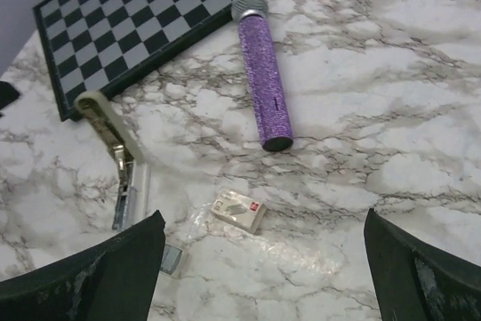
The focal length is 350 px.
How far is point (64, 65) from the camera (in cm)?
55.0
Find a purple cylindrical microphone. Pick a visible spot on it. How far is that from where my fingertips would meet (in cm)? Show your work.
Where the fingertips would meet: at (263, 224), depth ≈ 14.9 cm
Purple cylindrical microphone: at (249, 3), depth ≈ 45.2 cm
Ahead = object depth − fingertip depth = 45.2 − 14.9 = 30.3 cm
Right of the fingertips ≈ -3.1 cm
Down from the fingertips ≈ -24.7 cm
Distance = √(ahead² + right² + down²) = √(30.3² + (-3.1)² + (-24.7)²) = 39.2 cm
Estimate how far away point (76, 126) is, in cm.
51.7
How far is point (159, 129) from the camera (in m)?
0.47
